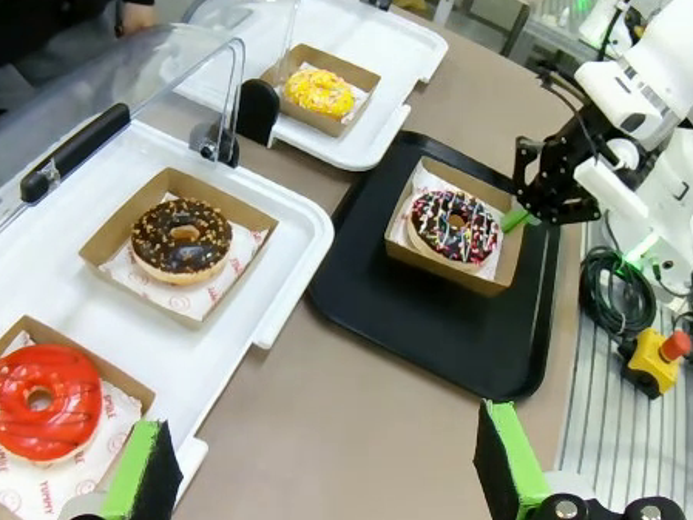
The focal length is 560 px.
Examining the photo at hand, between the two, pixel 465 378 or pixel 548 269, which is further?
pixel 548 269

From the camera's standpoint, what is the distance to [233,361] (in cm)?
44.7

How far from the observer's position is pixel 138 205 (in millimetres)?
512

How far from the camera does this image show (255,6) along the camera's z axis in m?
0.539

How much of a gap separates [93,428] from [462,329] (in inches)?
14.26

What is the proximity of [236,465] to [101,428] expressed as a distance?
0.109 m

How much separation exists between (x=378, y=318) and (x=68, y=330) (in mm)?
286

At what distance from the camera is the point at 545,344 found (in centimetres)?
56.8

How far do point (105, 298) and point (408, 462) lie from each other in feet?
0.976

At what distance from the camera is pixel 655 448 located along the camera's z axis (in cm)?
70.5

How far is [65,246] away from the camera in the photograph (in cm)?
48.0

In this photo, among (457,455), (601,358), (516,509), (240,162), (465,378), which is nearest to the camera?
(516,509)

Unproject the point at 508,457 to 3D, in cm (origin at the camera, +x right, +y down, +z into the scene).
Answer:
(3.5, 4.2, 11.2)

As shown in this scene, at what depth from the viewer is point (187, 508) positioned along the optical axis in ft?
1.232

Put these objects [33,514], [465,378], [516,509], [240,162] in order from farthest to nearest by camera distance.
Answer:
[240,162] → [465,378] → [33,514] → [516,509]

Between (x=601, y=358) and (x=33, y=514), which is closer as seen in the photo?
(x=33, y=514)

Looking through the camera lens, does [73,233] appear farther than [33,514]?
Yes

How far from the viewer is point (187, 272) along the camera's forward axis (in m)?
0.472

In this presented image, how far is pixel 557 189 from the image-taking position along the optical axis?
54.2 centimetres

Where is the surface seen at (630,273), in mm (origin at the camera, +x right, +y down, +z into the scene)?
(497, 24, 893)

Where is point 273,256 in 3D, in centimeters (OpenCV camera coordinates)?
(-7.0, -0.3, 53.9)

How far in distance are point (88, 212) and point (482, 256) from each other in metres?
0.392

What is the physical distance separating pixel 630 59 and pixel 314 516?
1.607ft
